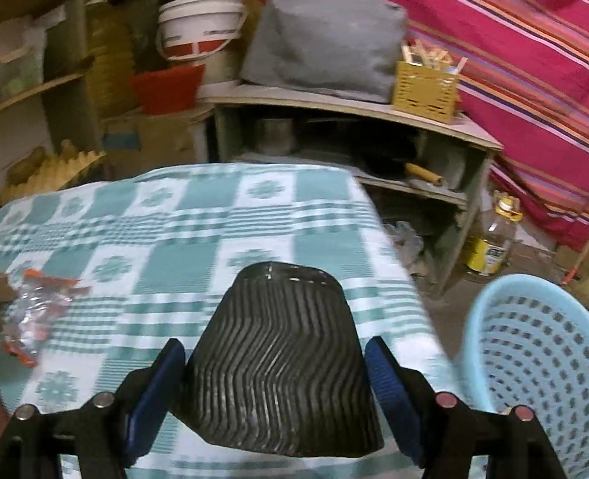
| nearest to cam (the surface at (267,390)|the surface at (182,183)) | The surface at (267,390). |
| measured distance the surface at (499,341) to the surface at (267,390) | 36.8 cm. |
| depth reading for the surface at (499,341) | 31.0 cm. |
| the surface at (137,417) distance to camera | 6.0 cm. |
